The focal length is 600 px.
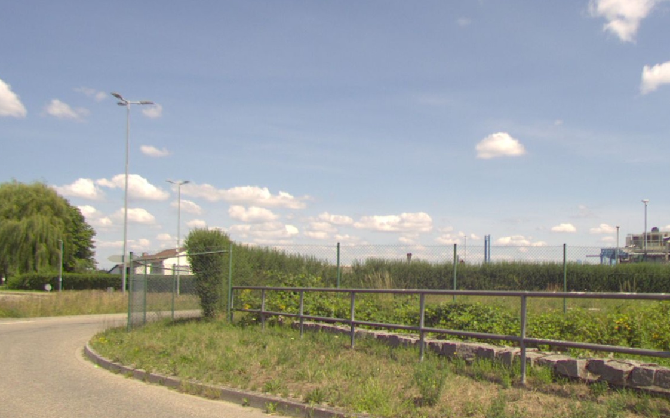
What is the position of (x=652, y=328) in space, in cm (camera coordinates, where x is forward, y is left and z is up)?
(1280, -729, -265)

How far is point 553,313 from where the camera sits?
1395 cm

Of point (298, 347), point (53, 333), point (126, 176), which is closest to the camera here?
point (298, 347)

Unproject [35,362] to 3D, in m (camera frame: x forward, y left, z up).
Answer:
(11.08, 5.26, -2.68)

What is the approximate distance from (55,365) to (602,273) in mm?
27612

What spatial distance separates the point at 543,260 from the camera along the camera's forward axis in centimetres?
3218

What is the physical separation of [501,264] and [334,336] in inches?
928

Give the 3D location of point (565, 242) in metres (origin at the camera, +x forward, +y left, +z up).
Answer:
(14.35, -5.76, -0.81)

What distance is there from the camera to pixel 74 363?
11.0m

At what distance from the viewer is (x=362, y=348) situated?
923 centimetres

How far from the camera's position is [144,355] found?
10736 millimetres

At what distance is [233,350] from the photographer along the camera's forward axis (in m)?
10.3

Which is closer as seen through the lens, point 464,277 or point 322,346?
point 322,346

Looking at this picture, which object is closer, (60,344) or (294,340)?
(294,340)

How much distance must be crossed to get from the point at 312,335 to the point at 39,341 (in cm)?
822

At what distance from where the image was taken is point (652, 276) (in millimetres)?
29611

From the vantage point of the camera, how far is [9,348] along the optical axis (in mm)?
13722

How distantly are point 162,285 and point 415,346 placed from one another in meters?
61.7

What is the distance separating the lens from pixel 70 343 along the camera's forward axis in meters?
15.2

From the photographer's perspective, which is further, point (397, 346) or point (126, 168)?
point (126, 168)

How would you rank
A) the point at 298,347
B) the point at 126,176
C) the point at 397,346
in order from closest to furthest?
the point at 397,346 → the point at 298,347 → the point at 126,176

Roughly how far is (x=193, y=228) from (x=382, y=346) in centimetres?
1032

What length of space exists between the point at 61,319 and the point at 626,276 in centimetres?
2674
